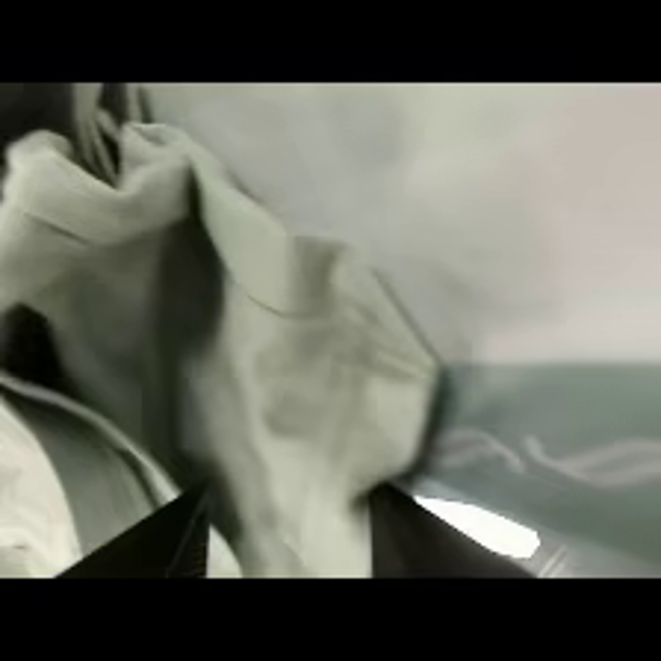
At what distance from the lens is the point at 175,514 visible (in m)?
0.163

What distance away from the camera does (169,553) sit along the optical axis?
0.467 feet

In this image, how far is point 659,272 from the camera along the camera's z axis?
119mm

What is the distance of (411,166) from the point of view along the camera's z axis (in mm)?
143

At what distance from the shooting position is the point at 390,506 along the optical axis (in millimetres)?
172

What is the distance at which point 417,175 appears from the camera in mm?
143

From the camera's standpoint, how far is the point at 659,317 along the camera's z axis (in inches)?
4.80

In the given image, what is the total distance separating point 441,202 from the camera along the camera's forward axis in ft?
0.464

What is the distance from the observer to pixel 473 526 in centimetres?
16.4
